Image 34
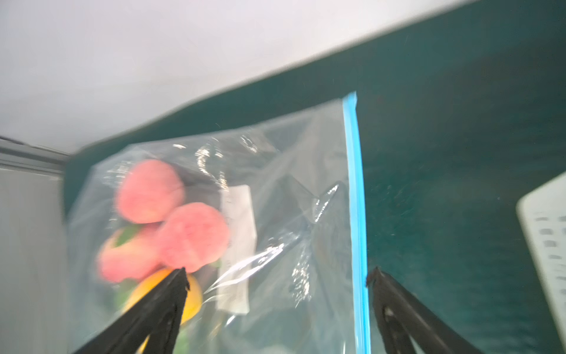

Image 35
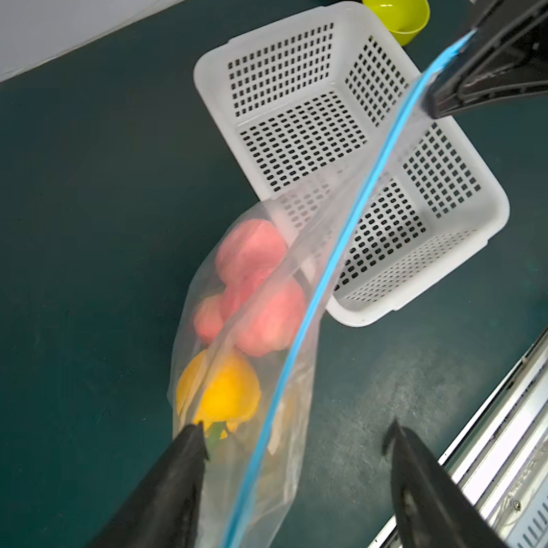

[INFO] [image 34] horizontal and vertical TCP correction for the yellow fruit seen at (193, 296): left: 10.5 centimetres, down: 14.6 centimetres
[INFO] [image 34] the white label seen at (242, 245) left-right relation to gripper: left
